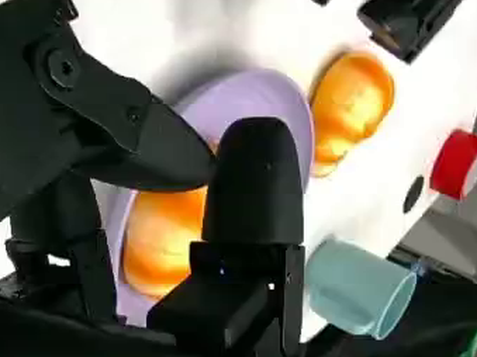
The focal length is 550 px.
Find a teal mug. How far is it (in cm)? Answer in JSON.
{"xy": [358, 291], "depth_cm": 54.5}
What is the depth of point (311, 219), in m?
0.537
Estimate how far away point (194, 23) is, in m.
0.302
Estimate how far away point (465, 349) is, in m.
1.098
